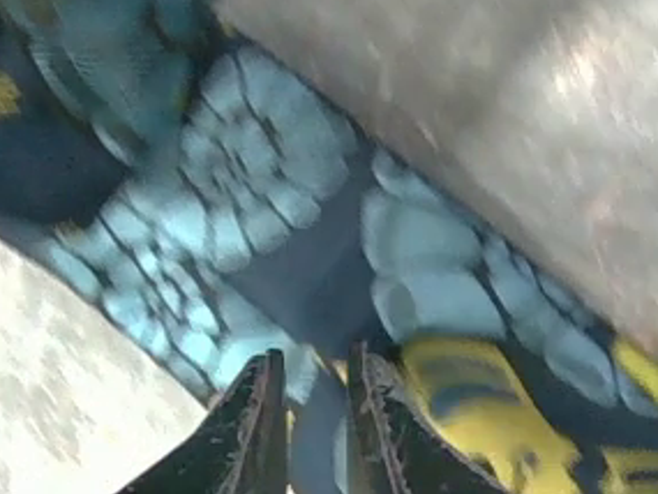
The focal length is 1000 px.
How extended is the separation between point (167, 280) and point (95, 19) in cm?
5.8

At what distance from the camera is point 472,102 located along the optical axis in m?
0.16

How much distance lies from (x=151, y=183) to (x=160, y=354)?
39 mm

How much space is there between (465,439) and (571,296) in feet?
0.09

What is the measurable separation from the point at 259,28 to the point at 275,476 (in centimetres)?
8.7

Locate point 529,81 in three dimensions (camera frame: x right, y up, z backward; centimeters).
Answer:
(3.2, 2.6, -15.8)

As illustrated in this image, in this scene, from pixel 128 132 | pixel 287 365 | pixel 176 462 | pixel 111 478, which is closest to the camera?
pixel 176 462

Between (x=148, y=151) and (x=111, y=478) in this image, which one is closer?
(x=148, y=151)

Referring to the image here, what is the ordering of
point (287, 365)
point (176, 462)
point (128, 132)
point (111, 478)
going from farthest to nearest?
point (111, 478) → point (287, 365) → point (128, 132) → point (176, 462)

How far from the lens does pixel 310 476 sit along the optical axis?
173mm

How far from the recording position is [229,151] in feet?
0.52

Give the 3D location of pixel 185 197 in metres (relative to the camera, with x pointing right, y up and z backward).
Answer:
(-0.023, 0.008, -0.162)

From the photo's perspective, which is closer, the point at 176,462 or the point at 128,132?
the point at 176,462

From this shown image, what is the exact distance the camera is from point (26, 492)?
0.21 meters

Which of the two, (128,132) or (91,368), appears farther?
(91,368)

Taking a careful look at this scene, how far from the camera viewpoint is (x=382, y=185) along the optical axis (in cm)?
16.1

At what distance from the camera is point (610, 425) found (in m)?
0.15

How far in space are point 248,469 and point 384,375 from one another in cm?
3.7

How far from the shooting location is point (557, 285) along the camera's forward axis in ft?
0.52

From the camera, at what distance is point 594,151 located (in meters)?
0.15

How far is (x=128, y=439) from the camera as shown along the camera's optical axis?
7.79 inches

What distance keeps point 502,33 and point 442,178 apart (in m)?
0.03

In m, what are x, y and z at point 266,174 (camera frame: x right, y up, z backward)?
(-0.010, 0.012, -0.161)
